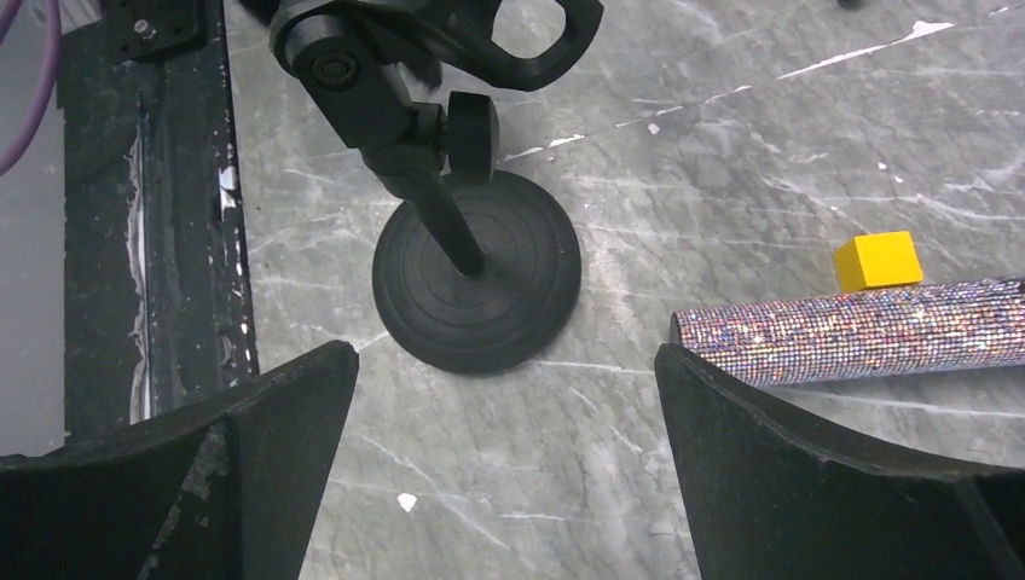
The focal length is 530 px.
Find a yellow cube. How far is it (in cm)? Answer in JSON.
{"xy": [876, 259], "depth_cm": 24.2}
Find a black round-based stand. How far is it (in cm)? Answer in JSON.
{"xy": [472, 323], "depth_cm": 27.1}
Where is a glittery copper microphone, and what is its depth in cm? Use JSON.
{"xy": [944, 326], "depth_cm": 21.6}
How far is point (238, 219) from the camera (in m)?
0.326
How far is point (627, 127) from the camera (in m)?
0.305
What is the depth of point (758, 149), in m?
0.290
